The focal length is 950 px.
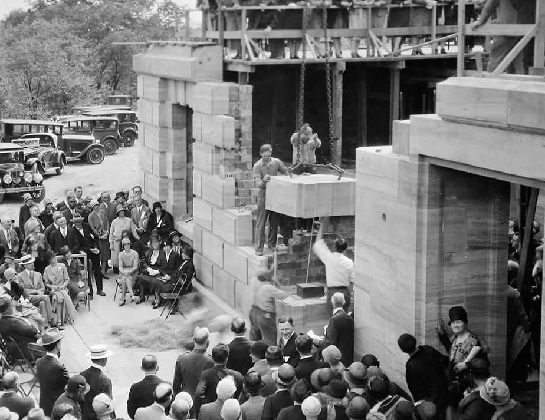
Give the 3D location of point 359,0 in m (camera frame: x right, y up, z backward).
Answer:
(1.57, 3.79, -17.69)

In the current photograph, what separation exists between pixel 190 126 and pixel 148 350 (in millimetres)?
7535

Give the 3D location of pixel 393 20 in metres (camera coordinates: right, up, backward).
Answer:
(2.26, 3.55, -18.36)

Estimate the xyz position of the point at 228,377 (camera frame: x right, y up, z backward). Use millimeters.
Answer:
(-397, -1523, -8578)

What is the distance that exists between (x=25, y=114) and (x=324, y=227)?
32.0 m

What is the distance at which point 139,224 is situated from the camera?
62.8ft

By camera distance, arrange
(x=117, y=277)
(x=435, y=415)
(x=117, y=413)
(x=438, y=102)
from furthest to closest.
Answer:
(x=117, y=277) > (x=117, y=413) > (x=438, y=102) > (x=435, y=415)

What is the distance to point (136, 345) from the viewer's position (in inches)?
581

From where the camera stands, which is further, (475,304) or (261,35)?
(261,35)

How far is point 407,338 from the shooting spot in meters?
9.77

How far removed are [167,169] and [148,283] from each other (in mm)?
4178

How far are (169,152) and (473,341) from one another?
39.9ft

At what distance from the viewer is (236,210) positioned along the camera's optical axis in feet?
54.7

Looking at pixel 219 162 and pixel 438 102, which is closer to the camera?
pixel 438 102

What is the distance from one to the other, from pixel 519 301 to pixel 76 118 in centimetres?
2687

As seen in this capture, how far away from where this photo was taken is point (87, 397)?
9006mm

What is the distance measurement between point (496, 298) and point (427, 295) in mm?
815

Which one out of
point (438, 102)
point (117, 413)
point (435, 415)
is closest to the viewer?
point (435, 415)

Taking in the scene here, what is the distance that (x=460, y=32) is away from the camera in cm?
1012

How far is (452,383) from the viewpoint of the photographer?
9682 mm

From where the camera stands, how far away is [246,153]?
17.1 m

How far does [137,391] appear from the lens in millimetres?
9015

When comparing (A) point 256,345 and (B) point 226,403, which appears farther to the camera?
(A) point 256,345
